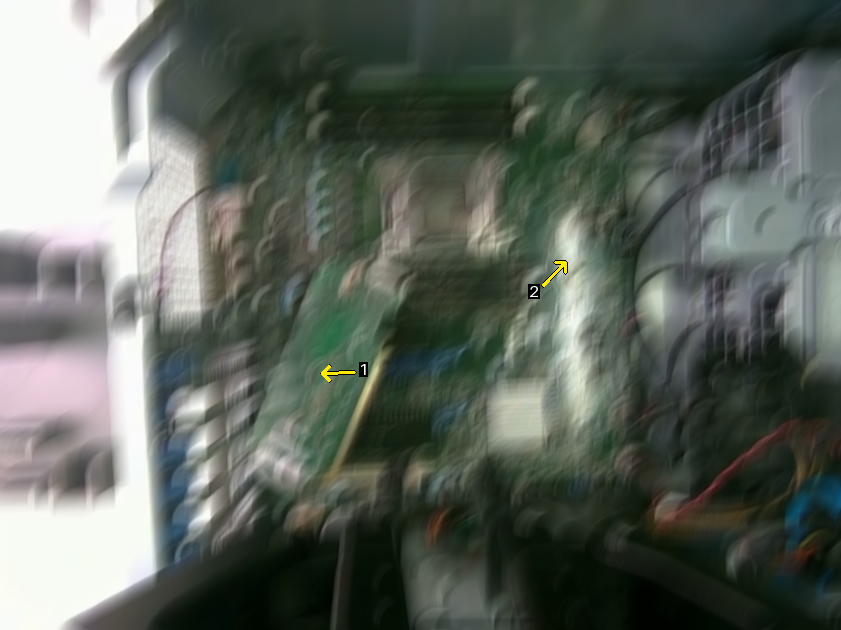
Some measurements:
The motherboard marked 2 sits 38.9cm from the camera.
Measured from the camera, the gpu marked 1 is 35.8cm away.
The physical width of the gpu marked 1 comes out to 6.6cm.
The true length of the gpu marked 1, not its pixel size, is 14.7cm.
